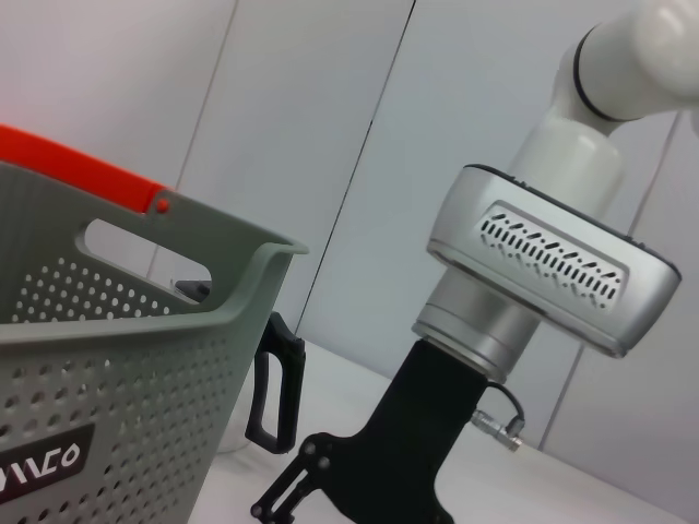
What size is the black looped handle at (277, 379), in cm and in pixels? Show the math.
True size: about 10.2 cm
Edge pixels: (269, 451), (284, 323)
Apparent size = sqrt((284 - 269)^2 + (451 - 323)^2) = 129 px
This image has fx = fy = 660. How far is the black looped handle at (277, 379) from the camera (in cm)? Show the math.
Depth = focal length * true size / apparent size = 660 * 10.2 / 129 = 52.2 cm
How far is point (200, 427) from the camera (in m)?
0.346
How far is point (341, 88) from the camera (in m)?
0.888
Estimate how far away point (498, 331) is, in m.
0.363
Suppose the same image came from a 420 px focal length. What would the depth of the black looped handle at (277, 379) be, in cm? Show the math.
Depth = focal length * true size / apparent size = 420 * 10.2 / 129 = 33.2 cm
